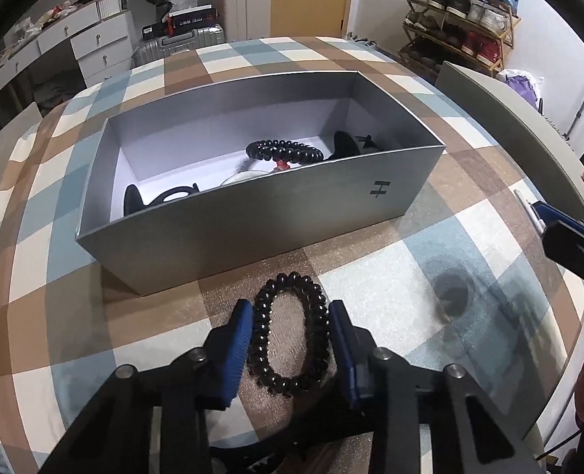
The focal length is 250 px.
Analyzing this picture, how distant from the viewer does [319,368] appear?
0.361 ft

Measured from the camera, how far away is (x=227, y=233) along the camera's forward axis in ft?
0.355

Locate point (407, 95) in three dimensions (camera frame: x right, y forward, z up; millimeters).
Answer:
(162, 284, 200)

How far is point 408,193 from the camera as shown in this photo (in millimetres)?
141

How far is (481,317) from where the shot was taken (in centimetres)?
12.8

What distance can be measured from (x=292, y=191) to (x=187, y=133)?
0.343 feet

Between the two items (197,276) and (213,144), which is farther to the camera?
(213,144)

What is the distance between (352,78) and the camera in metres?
0.160

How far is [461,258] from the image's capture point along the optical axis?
0.152 m

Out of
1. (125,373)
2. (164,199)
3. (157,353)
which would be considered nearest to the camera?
(125,373)

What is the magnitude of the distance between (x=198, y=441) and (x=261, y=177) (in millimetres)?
85

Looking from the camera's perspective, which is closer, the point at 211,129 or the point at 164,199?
the point at 164,199

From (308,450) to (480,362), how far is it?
0.390ft

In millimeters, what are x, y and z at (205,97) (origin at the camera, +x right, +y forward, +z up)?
(-55, 137, 90)

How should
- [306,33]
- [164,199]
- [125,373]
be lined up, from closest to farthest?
[125,373]
[164,199]
[306,33]

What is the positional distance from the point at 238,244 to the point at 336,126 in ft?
0.463

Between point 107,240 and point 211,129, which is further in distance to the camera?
point 211,129

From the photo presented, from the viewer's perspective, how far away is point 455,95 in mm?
327

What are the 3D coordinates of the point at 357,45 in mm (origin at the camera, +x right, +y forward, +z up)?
(141, 413, 416)

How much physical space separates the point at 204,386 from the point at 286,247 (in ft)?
0.293

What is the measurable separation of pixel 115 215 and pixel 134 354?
3.05 inches

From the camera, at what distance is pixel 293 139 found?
0.196 m

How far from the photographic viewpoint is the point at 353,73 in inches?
6.14
